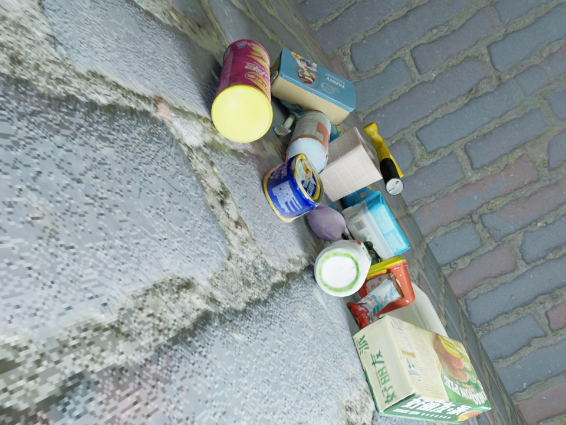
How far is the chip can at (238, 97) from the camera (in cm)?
72.0
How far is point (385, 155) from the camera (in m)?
1.030
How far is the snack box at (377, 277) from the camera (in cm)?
88.2
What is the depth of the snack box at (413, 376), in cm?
76.7
